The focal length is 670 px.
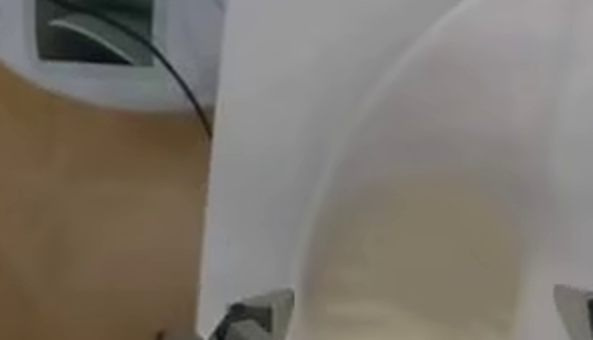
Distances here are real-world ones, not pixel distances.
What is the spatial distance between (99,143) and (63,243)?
18.5cm

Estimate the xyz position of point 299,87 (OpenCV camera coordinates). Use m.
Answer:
(0.002, -0.035, 0.284)

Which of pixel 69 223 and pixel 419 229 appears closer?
pixel 419 229

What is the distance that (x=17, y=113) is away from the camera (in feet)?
4.071

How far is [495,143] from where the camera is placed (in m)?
0.246

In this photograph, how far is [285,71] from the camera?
0.286 metres

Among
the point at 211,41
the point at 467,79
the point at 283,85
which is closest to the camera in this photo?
the point at 467,79

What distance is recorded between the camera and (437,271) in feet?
0.844

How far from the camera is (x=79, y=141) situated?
1.201 m

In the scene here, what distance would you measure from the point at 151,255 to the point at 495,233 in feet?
3.180

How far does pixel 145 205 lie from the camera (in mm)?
1162

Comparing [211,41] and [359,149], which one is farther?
[211,41]

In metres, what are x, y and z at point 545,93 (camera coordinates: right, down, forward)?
(0.094, -0.029, 0.239)

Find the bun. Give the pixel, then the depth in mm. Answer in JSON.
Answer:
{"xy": [411, 251], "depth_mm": 257}

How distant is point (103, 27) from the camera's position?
35.88 inches

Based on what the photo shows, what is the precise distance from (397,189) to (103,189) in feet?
3.291

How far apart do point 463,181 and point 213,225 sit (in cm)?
11.1

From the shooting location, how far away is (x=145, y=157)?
45.65 inches
